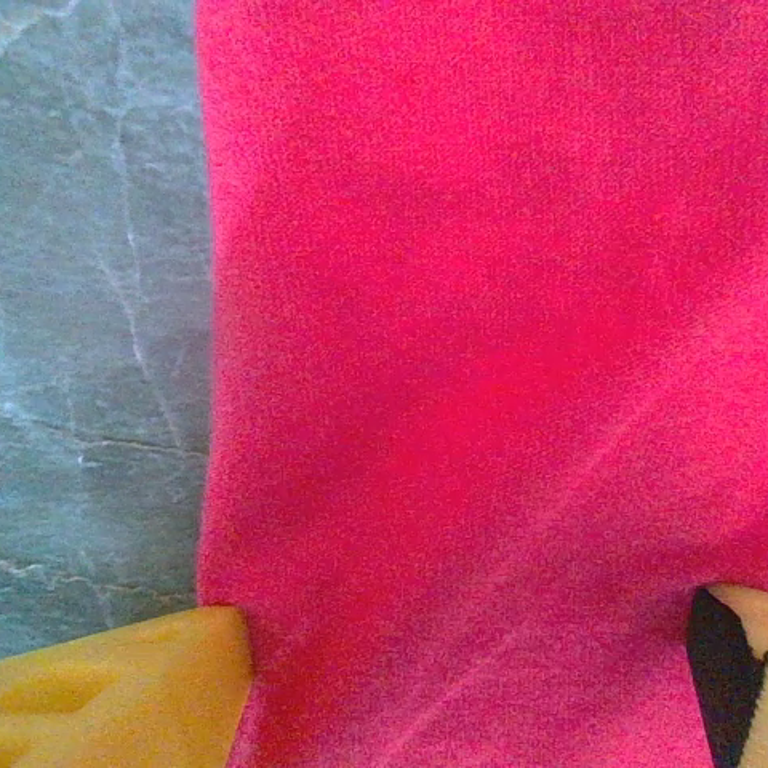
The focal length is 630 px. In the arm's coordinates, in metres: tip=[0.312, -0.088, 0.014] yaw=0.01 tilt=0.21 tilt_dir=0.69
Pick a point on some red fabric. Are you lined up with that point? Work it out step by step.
Red fabric: pixel (599, 300)
Going straight down, the gripper lands at: (465, 618)
Error right in the picture ≈ 0.018 m
Error up in the picture ≈ 0.047 m
Picture right, in the arm's axes = (cos(yaw), sin(yaw)) = (cos(0.01), sin(0.01)) = (1.000, 0.010)
Picture up, in the arm's axes = (-sin(yaw), cos(yaw)) = (-0.010, 1.000)
Move = error right · picture right + error up · picture up = 0.018 · (1.000, 0.010) + 0.047 · (-0.010, 1.000) = (0.018, 0.047) m
Target = tip + move = (0.312, -0.088) + (0.018, 0.047) = (0.330, -0.041) m
Length of the move = √(0.018² + 0.047²) = 0.050 m
Lined up (within 0.02 m)? 0.050 ≥ 0.02, so no
